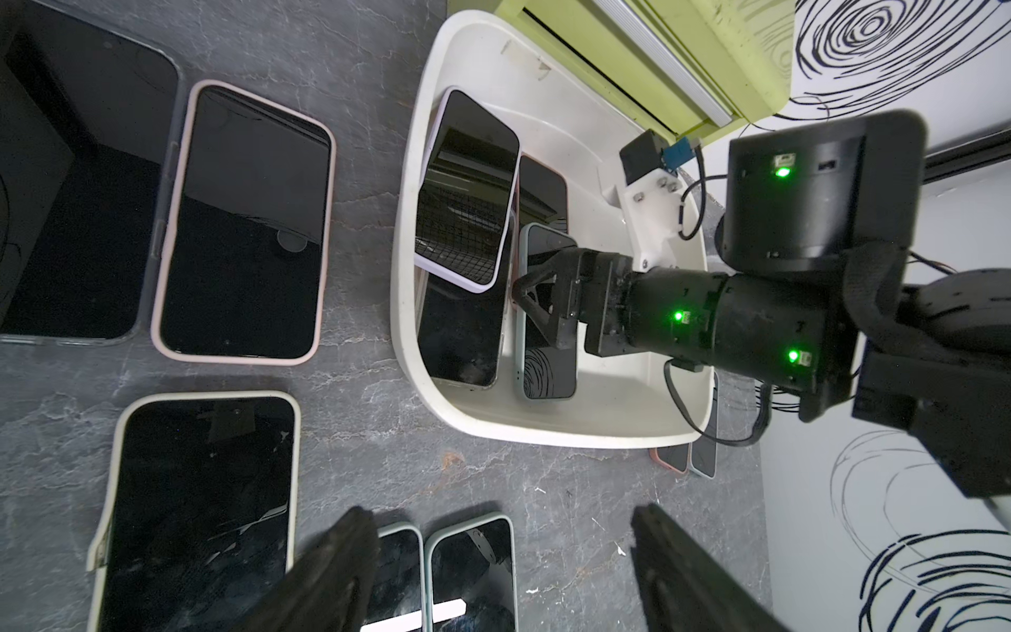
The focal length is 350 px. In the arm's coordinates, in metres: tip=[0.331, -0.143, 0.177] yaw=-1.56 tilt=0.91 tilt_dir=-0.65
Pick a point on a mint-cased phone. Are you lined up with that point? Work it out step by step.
Mint-cased phone: pixel (546, 366)
Where the gripper would land if it went straight down: (339, 449)
Gap right in the picture: about 0.161 m
Gap up in the picture: about 0.055 m
Picture right, in the arm's axes = (cos(yaw), sin(yaw)) = (cos(-1.56), sin(-1.56)) = (0.011, -1.000)
Picture up, in the arm's axes = (-sin(yaw), cos(yaw)) = (1.000, 0.011)
Move = gap right * picture right + gap up * picture up = 0.161 * (0.011, -1.000) + 0.055 * (1.000, 0.011) = (0.057, -0.160) m
Target = tip + move = (0.331, -0.143) + (0.057, -0.160) = (0.388, -0.303) m
Length of the move = sqrt(0.057^2 + (-0.160)^2) = 0.170 m
Lined up (within 0.02 m)? 0.170 >= 0.02, so no
